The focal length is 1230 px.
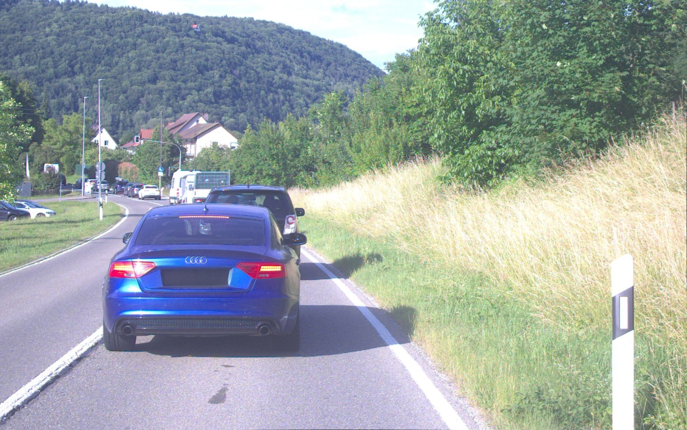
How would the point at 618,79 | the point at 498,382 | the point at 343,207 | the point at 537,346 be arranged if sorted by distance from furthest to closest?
1. the point at 343,207
2. the point at 618,79
3. the point at 537,346
4. the point at 498,382

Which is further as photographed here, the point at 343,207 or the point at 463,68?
the point at 343,207

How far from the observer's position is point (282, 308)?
416 inches

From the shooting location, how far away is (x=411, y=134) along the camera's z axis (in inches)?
2265

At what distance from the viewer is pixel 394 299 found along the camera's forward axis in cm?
1644

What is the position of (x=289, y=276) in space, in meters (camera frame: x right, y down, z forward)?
(-0.45, 0.57, 10.68)

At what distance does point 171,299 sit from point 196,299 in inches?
8.7

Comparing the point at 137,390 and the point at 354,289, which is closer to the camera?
the point at 137,390

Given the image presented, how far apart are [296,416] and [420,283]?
931cm

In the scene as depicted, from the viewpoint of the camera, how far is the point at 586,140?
27506 millimetres

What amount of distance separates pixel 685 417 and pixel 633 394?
58 cm

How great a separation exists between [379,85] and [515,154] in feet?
124

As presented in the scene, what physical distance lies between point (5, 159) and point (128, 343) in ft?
161

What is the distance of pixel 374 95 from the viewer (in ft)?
211

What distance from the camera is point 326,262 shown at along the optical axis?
83.4 feet

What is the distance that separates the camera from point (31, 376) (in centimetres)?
1009

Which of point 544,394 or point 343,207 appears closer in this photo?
point 544,394

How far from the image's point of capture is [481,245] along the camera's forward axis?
20.4 metres

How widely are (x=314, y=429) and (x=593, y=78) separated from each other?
63.0 feet

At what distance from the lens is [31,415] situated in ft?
27.7

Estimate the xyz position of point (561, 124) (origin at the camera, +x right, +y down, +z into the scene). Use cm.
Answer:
(498, -195, 2779)

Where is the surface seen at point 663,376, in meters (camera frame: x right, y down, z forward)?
(2.29, 1.17, 8.72)

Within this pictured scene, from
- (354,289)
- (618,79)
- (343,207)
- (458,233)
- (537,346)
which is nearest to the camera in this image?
(537,346)
